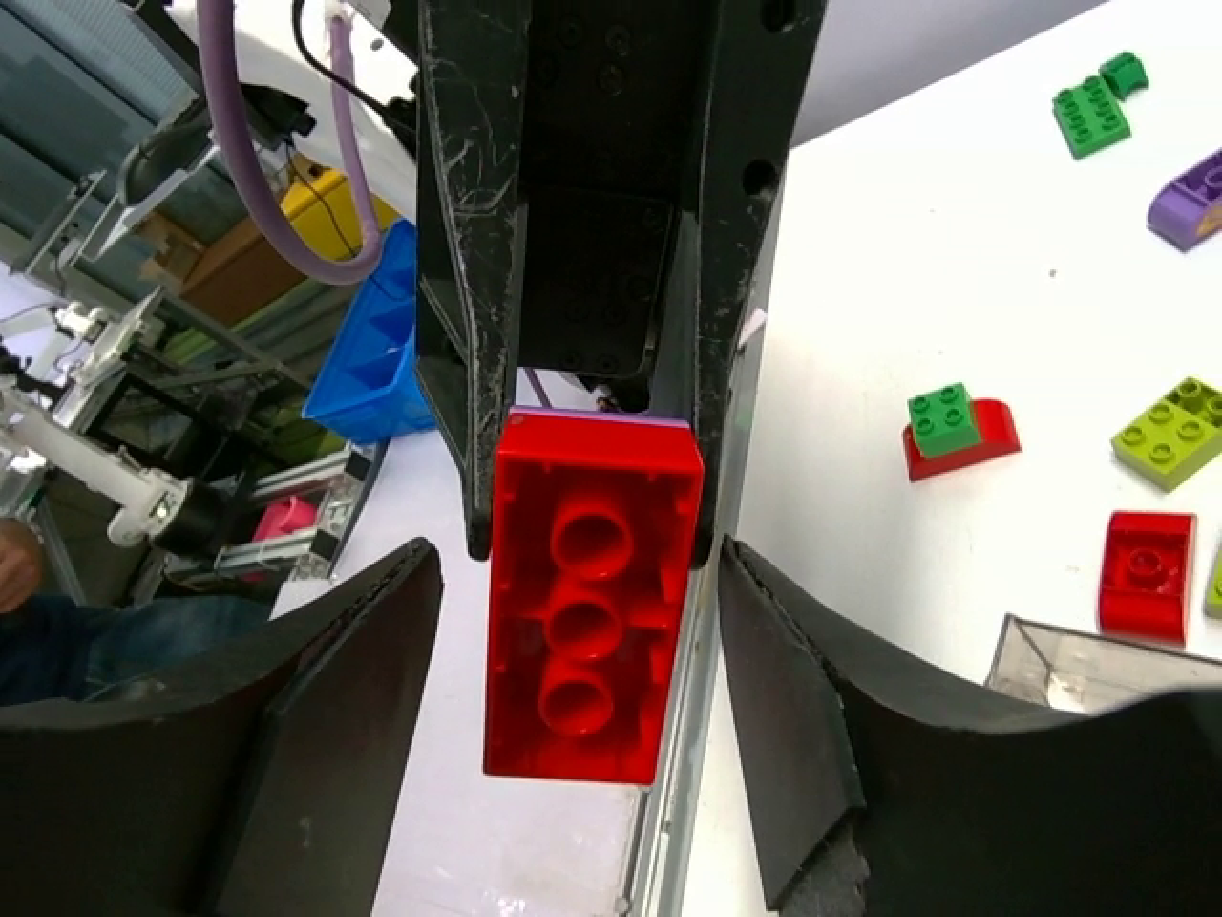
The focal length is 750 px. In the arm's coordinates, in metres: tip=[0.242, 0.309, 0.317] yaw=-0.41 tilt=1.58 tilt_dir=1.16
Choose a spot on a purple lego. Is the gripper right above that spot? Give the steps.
Purple lego: at (1186, 211)
Spot straight below the gripper: (580, 552)
Gap right in the image: about 0.201 m
Gap up in the image: about 0.289 m
Image right, in the arm's axes = (cos(yaw), sin(yaw)) = (cos(-0.41), sin(-0.41)) = (0.917, -0.399)
Image up, in the arm's axes = (-sin(yaw), cos(yaw)) = (0.399, 0.917)
Move = gap right * image right + gap up * image up = 0.201 * (0.917, -0.399) + 0.289 * (0.399, 0.917) = (0.300, 0.185) m
Target = tip + move = (0.242, 0.309) + (0.300, 0.185) = (0.542, 0.494) m
Length of the move = sqrt(0.300^2 + 0.185^2) = 0.352 m
Lined up (within 0.02 m)? 0.352 >= 0.02, so no
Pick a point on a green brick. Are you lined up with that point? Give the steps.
Green brick: at (944, 419)
Spot straight below the gripper: (580, 552)
Gap right in the image: about 0.050 m
Gap up in the image: about 0.207 m
Image right, in the arm's axes = (cos(yaw), sin(yaw)) = (cos(-0.41), sin(-0.41)) = (0.917, -0.399)
Image up, in the arm's axes = (-sin(yaw), cos(yaw)) = (0.399, 0.917)
Move = gap right * image right + gap up * image up = 0.050 * (0.917, -0.399) + 0.207 * (0.399, 0.917) = (0.128, 0.170) m
Target = tip + move = (0.242, 0.309) + (0.128, 0.170) = (0.370, 0.479) m
Length of the move = sqrt(0.128^2 + 0.170^2) = 0.213 m
Lined up (within 0.02 m)? 0.213 >= 0.02, so no
